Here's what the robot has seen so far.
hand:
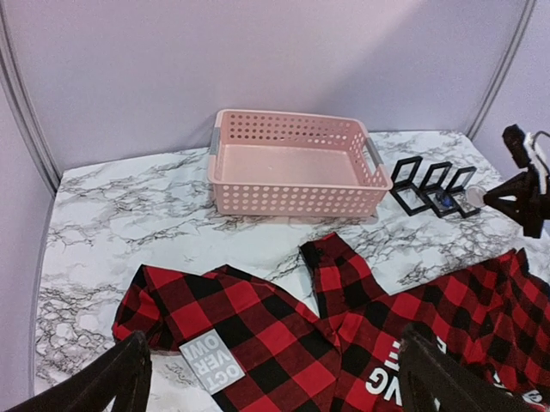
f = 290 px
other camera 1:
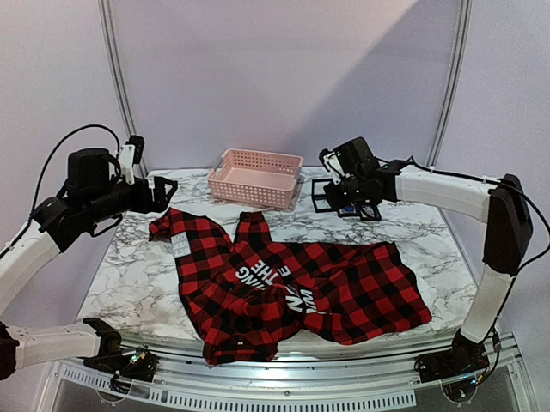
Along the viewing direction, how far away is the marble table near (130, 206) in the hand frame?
46.9 centimetres

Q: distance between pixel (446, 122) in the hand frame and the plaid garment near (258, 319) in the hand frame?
79.6 centimetres

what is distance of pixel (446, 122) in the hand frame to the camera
76.9 centimetres

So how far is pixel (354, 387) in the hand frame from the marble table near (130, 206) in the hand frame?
44.5 centimetres

